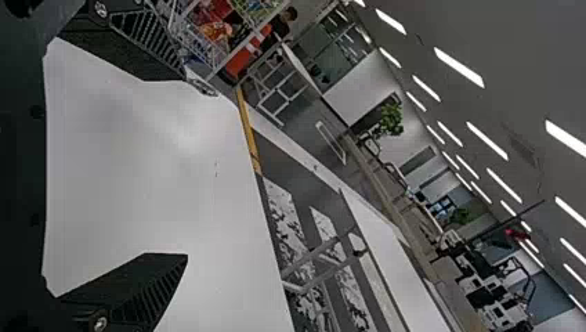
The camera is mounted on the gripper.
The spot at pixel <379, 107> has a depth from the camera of 7.86 meters.
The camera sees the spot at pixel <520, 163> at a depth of 5.69 meters.
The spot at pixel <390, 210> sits 6.83 meters from the camera.
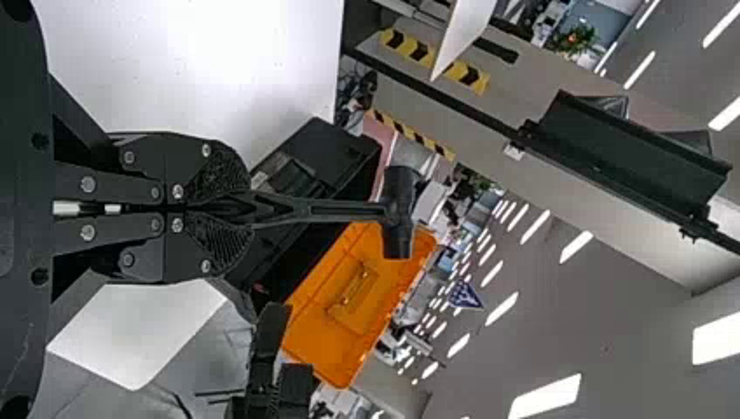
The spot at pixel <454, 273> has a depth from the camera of 10.57 meters.
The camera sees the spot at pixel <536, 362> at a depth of 4.32 meters.
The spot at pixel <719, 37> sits 4.61 meters from the camera.
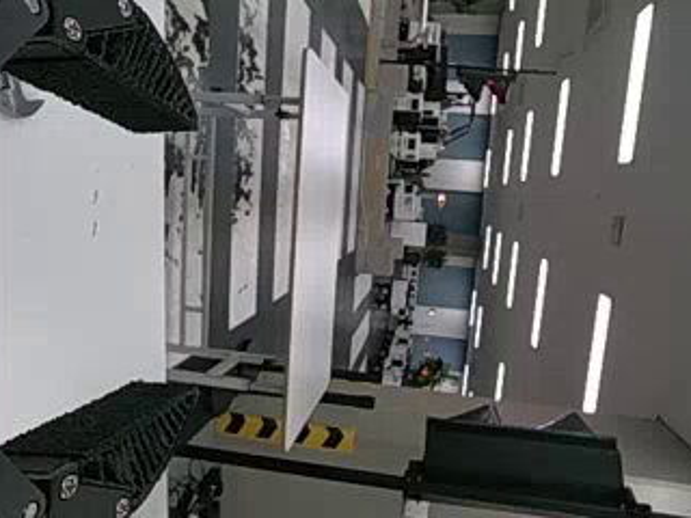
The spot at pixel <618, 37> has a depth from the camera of 4.32 meters.
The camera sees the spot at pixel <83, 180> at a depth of 0.52 meters.
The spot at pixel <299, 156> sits 1.33 meters from the camera.
